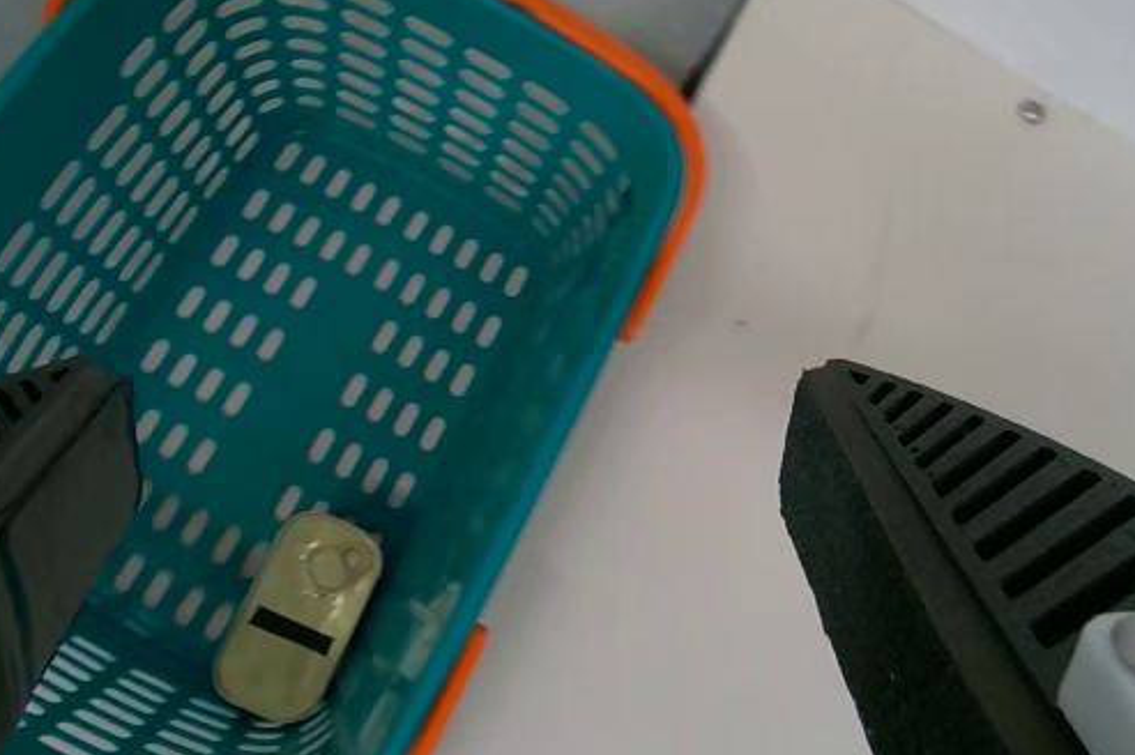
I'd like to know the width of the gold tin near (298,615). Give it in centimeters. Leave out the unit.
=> 5.5
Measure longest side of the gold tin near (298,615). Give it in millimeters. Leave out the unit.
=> 103
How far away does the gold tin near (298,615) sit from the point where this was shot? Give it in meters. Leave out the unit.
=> 0.457
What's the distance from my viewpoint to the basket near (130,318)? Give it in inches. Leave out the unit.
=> 20.0
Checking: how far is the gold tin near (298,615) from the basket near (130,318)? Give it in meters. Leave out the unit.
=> 0.192
